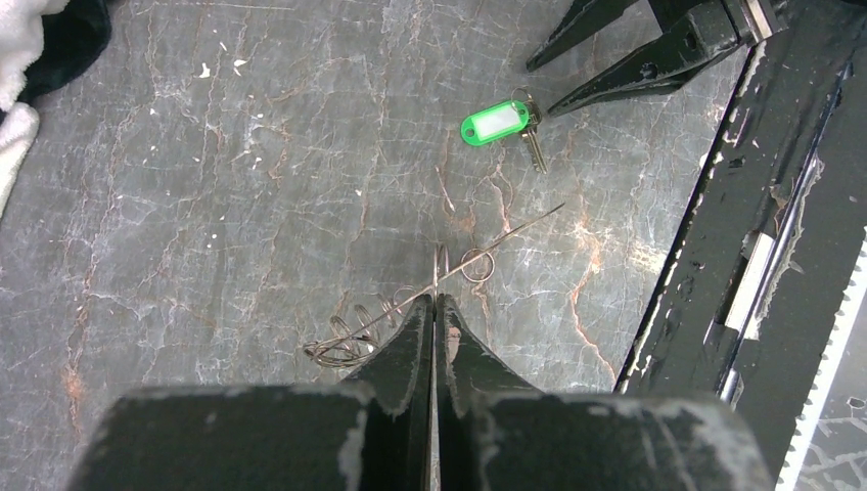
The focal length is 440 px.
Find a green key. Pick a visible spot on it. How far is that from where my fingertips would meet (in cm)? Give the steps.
Where the fingertips would meet: pixel (434, 302), depth: about 14.9 cm
Green key: pixel (498, 122), depth: about 30.3 cm
Forward = object depth - fingertip depth = 30.3 - 14.9 = 15.4 cm
Right of the fingertips: about 4.2 cm
Down from the fingertips: about -10.4 cm
Distance = sqrt(forward^2 + right^2 + down^2) = sqrt(15.4^2 + 4.2^2 + (-10.4)^2) = 19.1 cm
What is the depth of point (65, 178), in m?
0.304
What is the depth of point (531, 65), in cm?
29.1
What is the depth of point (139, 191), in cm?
30.4
